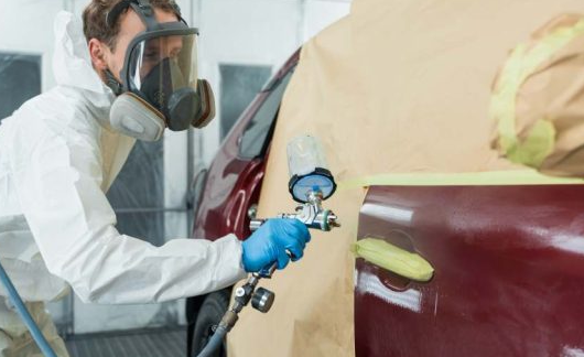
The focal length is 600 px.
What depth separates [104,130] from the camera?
1.91 metres

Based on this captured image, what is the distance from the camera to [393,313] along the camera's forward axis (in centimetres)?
129

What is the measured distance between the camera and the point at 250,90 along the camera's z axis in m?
5.15

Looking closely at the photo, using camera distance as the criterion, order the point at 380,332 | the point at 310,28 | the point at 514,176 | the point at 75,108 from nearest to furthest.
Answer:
1. the point at 514,176
2. the point at 380,332
3. the point at 75,108
4. the point at 310,28

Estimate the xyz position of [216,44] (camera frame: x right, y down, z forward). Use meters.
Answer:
(-0.63, -1.11, 4.97)

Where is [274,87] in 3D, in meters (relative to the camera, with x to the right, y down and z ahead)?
(-0.07, -0.39, 2.59)

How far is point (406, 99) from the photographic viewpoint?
4.19 feet

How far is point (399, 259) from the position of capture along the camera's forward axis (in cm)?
124

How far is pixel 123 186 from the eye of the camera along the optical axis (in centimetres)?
481

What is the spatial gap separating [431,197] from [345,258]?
1.15ft

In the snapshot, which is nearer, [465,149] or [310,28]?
[465,149]

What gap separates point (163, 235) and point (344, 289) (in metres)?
3.67

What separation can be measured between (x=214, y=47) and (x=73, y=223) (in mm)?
3803

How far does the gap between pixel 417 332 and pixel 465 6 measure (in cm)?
65

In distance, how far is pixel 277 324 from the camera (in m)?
1.77

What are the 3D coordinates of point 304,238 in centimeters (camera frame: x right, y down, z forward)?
(3, 13, 136)

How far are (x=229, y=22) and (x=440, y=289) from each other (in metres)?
4.23

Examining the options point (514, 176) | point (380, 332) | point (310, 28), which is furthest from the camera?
point (310, 28)

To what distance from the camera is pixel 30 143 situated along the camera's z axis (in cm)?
155

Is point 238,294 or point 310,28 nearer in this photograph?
point 238,294

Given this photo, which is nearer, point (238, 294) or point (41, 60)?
point (238, 294)

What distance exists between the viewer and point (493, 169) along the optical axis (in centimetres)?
104

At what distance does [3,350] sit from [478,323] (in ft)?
4.79
